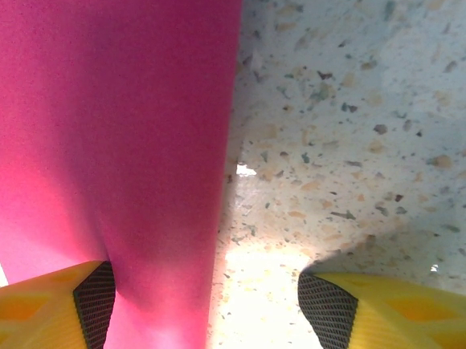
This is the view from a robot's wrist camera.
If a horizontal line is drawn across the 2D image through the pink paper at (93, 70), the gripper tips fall below it.
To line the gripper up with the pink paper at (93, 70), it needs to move 2.7 centimeters left.
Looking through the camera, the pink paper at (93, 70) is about 7.0 centimeters away.
